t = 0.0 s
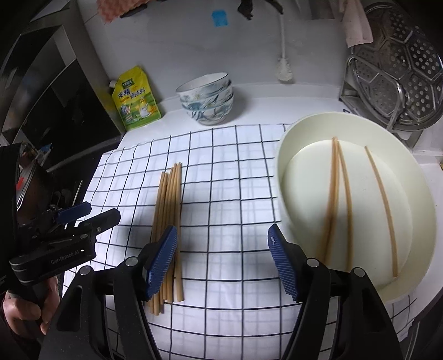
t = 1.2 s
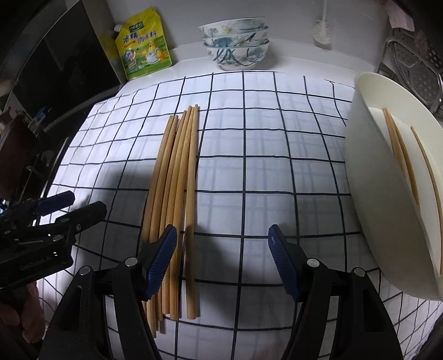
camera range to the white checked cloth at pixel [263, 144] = 6.6 in
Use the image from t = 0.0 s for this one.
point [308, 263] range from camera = 2.8 in
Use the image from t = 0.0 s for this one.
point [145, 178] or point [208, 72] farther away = point [208, 72]
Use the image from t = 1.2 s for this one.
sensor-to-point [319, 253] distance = 4.6 in
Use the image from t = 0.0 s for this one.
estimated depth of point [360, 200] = 7.4 in
